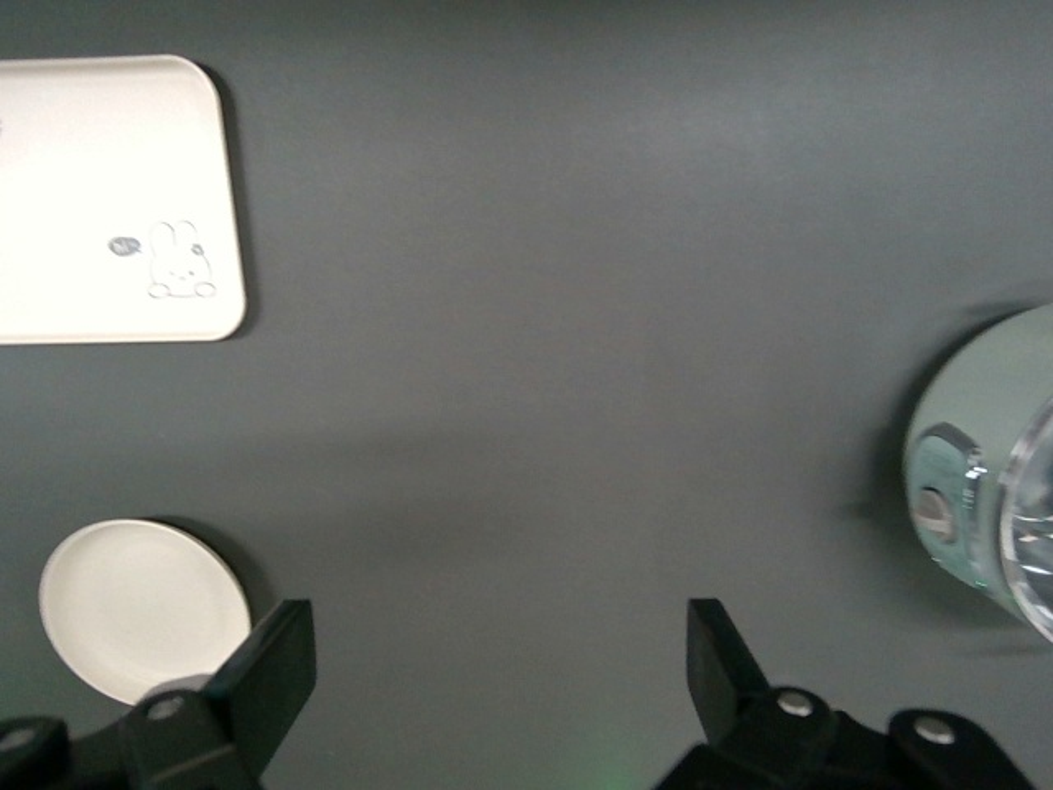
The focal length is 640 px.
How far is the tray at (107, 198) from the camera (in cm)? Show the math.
Actual span ≈ 22.8 cm
Opposite edges: (118, 57), (123, 342)
Apparent span = √((123 − 118)² + (342 − 57)²) = 285 px
Depth = focal length × actual span ÷ apparent span = 640 × 22.8 ÷ 285 = 51.2 cm
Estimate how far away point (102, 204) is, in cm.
52.5
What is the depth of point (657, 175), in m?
0.495
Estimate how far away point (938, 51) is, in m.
0.463
